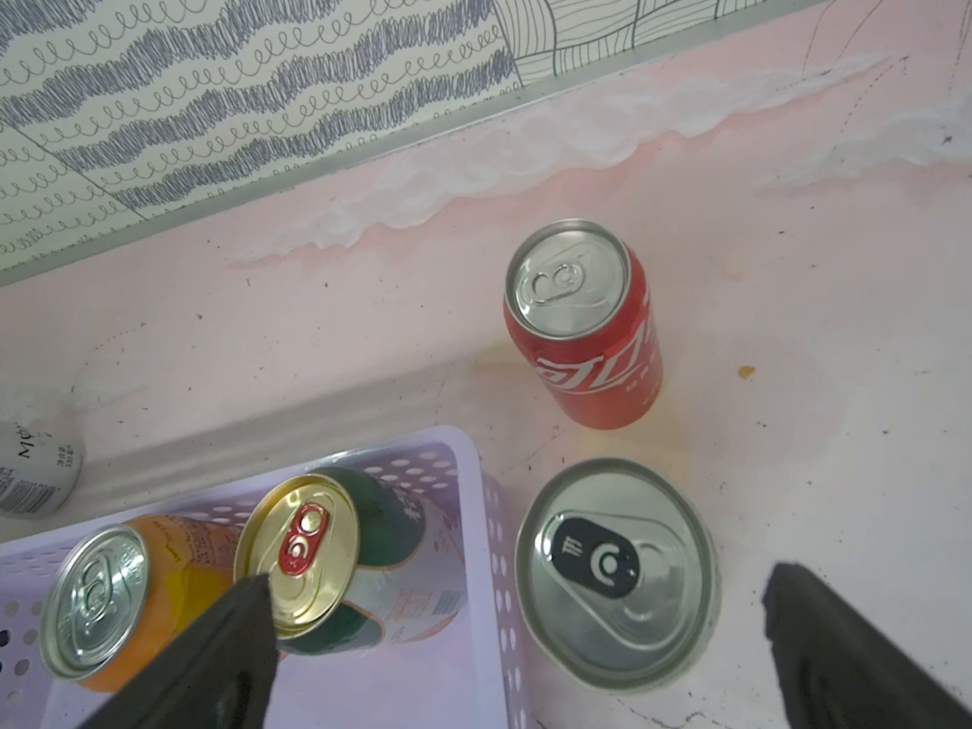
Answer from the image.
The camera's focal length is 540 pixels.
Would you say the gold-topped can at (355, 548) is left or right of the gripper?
It's left for the gold-topped can at (355, 548).
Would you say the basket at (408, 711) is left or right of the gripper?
It's left for the basket at (408, 711).
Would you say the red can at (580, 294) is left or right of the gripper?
It's right for the red can at (580, 294).
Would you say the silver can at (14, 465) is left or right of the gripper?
It's left for the silver can at (14, 465).
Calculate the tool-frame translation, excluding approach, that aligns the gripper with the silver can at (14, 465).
The sideways and vertical offset from the gripper's axis to the silver can at (14, 465) is 0.349 m left and 0.177 m down.
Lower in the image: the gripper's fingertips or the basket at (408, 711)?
In the image, the basket at (408, 711) appears lower than the gripper's fingertips.
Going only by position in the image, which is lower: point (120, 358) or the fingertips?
The fingertips are lower in the image.
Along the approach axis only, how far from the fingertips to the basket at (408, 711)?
0.093 m forward.
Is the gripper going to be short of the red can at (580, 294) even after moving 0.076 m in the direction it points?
Yes
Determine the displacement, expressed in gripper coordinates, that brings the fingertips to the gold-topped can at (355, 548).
The gripper should go 0.062 m left, 0.084 m down and 0.079 m forward.
